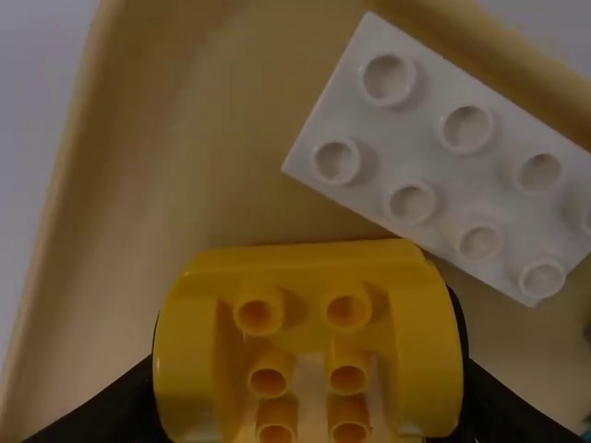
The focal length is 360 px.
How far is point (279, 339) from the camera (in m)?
0.070
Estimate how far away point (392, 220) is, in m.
0.072
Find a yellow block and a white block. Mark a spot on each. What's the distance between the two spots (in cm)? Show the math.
Yellow block: pixel (366, 305), depth ~ 6.3 cm
White block: pixel (411, 143), depth ~ 6.9 cm
Difference in the image plane ~ 3.1 cm
Depth difference = 6.9 - 6.3 = 0.6 cm
Total distance = sqrt(difference in the image plane**2 + depth difference**2) = sqrt(3.1**2 + 0.6**2) = 3.2 cm
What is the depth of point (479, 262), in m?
0.074
